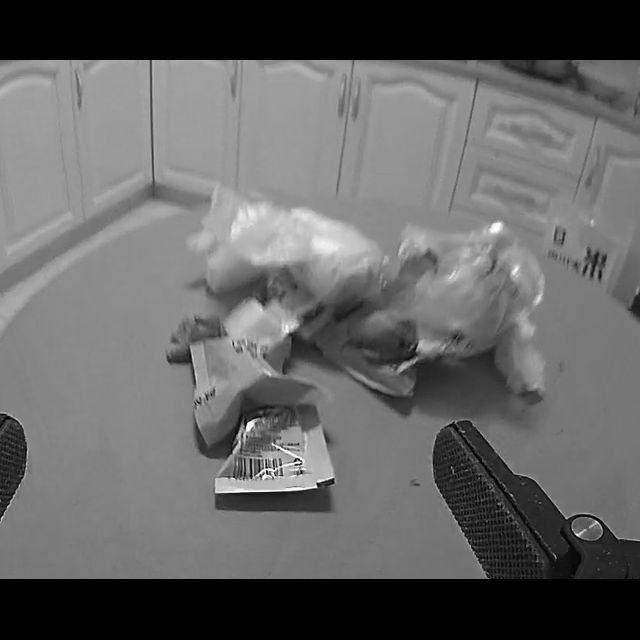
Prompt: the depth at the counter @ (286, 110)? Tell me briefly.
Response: Roughly 177.2 cm from the viewpoint.

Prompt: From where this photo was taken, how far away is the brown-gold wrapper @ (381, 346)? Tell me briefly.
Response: About 40.2 cm from the camera.

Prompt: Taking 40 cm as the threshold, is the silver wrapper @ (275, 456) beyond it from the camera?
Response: No.

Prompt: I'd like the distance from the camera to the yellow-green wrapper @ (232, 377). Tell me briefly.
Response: 33.3 cm from the camera.

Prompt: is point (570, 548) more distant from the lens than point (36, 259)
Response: No.

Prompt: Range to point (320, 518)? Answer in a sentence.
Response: I'd estimate 29.2 cm.

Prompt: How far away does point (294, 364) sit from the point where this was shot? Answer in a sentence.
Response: The camera is 39.8 cm from point (294, 364).

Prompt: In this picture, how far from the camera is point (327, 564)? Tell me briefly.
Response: Roughly 27.1 cm.

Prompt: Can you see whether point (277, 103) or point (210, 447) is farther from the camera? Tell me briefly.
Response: Probably point (277, 103).

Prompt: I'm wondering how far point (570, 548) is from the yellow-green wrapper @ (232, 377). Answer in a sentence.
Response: I'd say 27.8 cm.

